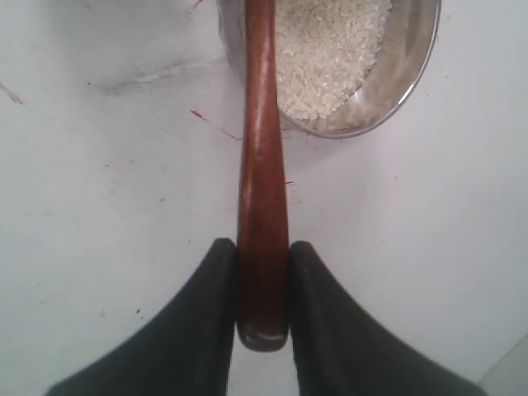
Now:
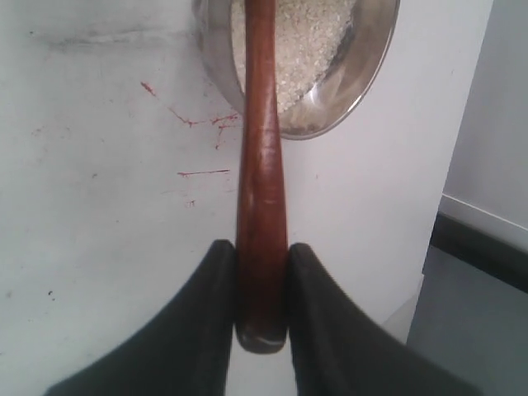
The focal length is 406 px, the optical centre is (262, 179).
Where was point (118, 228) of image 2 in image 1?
[190, 247]
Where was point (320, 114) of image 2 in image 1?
[372, 109]
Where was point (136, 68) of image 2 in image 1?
[184, 98]
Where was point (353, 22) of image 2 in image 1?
[393, 8]
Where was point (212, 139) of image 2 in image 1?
hidden
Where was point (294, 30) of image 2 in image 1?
[329, 30]
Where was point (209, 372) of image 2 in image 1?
on the gripper
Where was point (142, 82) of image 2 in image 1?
[192, 110]
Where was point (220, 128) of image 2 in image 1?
hidden
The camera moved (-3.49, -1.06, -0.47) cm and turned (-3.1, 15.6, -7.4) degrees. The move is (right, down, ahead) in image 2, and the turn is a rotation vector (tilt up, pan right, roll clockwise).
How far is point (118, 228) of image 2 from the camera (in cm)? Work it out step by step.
In image 1: (190, 247)
Lens distortion: small
Corrected for the turn = (190, 247) rotated by (3.1, -15.6, 7.4) degrees = (60, 212)
Shift in x = 60 - 118 = -58 px
Pixels from centre = 60 - 262 = -202 px
Depth = (focal length * move right - pixels from centre * move ahead) / shift = (406 * (-3.49) - (-202) * (-0.47)) / (-58) = (-1416.94 - 94.94) / (-58) = -1511.88 / (-58) = 26.1 cm
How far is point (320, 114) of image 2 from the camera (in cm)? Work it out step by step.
In image 1: (372, 109)
Lens distortion: small
Corrected for the turn = (372, 109) rotated by (3.1, -15.6, 7.4) degrees = (269, 97)
Shift in x = 269 - 320 = -51 px
Pixels from centre = 269 - 262 = 7 px
Depth = (focal length * move right - pixels from centre * move ahead) / shift = (406 * (-3.49) - 7 * (-0.47)) / (-51) = (-1416.94 - (-3.29)) / (-51) = -1413.65 / (-51) = 27.7 cm
